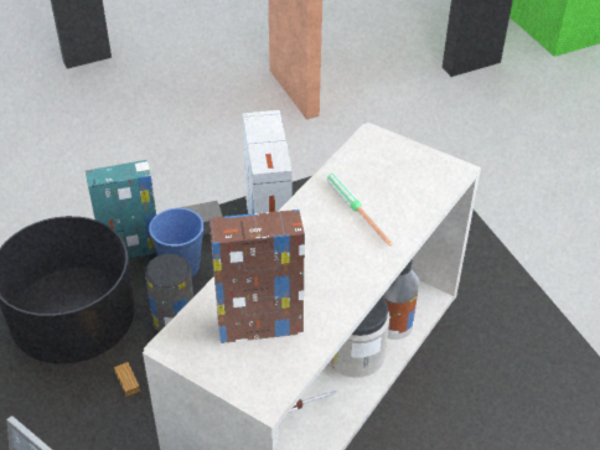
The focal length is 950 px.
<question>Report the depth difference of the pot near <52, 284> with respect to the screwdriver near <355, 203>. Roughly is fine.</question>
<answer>0.3 meters</answer>
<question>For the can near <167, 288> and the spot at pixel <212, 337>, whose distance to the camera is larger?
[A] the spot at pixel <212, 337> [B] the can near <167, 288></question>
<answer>B</answer>
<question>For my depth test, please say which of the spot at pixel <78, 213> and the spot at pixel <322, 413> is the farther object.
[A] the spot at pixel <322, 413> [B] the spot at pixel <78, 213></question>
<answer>B</answer>
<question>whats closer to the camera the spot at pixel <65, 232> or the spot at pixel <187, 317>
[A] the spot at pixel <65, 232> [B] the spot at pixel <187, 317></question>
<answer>B</answer>
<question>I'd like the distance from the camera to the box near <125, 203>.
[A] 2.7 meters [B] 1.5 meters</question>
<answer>B</answer>
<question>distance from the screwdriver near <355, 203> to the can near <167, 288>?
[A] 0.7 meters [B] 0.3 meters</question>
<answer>B</answer>
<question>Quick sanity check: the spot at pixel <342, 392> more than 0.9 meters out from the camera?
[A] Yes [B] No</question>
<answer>A</answer>
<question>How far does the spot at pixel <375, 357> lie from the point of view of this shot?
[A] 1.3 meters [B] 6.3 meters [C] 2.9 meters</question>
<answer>A</answer>
